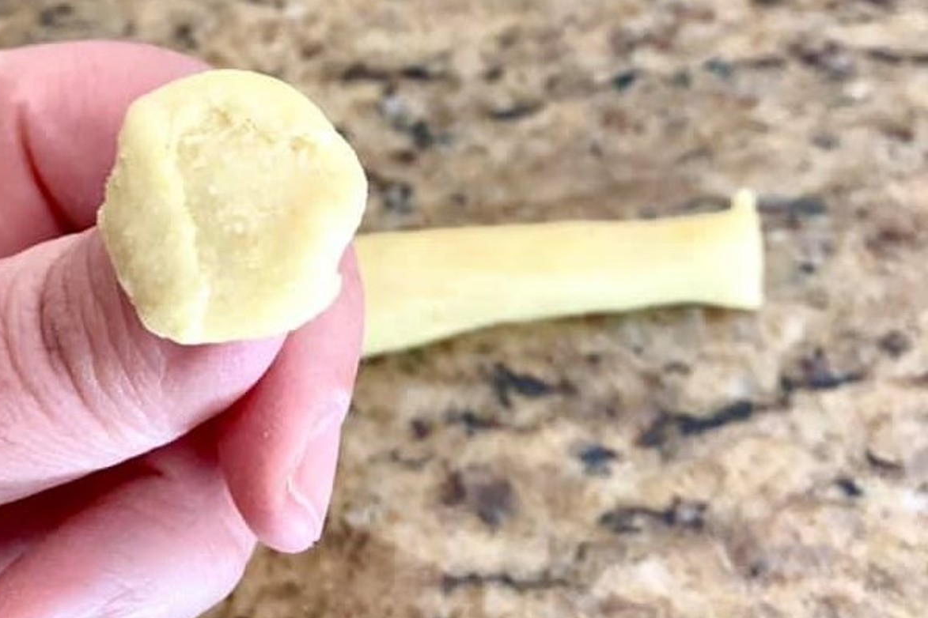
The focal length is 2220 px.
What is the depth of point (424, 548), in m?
0.299
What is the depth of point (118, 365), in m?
0.214
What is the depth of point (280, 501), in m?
0.248
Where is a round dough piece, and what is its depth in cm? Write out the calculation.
Pixel: (229, 208)
Endpoints: (210, 341), (248, 72)
Span in the image = √((248 − 210)² + (341 − 72)²) = 272 px
Physical span ≈ 2.5 cm
Depth = focal length × physical span ÷ span in the image = 2220 × 2.5 ÷ 272 = 20.4 cm
